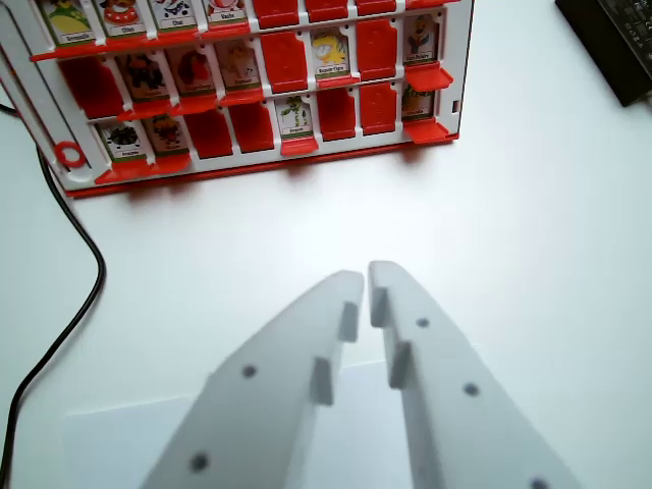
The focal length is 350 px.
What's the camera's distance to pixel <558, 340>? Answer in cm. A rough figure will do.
Around 24 cm.
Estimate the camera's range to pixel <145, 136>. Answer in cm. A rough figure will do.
Its depth is about 26 cm.
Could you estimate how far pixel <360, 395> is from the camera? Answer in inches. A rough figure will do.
Roughly 9 in.
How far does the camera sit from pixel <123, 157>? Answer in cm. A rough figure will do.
The depth is 26 cm.
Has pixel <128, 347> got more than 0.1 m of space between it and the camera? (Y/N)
Y.
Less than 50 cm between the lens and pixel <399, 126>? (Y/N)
Y.
